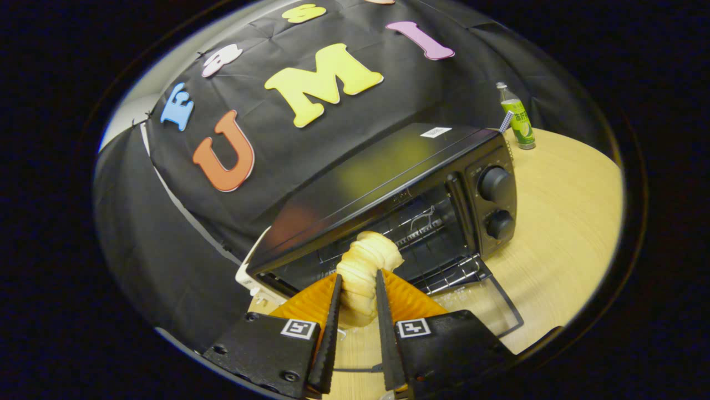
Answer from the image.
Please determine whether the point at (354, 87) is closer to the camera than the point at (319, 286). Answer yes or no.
no
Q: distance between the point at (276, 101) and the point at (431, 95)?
51.6 centimetres
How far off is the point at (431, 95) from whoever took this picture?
44.7 centimetres
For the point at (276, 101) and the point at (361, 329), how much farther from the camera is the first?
26.1 centimetres
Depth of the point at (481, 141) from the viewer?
10.5 centimetres
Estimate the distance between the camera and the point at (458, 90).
43.3 centimetres
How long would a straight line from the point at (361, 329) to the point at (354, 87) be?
68.0 centimetres
